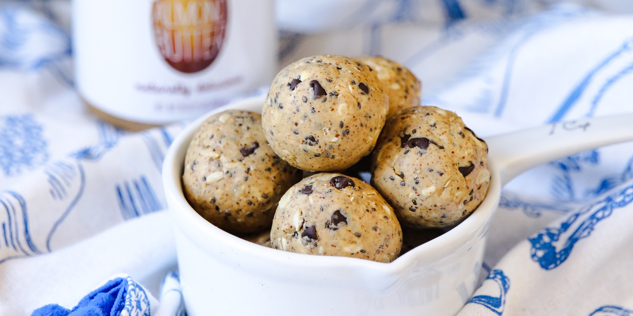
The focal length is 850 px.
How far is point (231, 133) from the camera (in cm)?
27.1
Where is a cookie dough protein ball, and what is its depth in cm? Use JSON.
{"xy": [336, 220], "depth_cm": 24.2}
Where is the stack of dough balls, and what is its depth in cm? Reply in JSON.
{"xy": [329, 146], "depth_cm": 24.9}
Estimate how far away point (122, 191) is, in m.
0.349
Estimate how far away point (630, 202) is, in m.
0.310
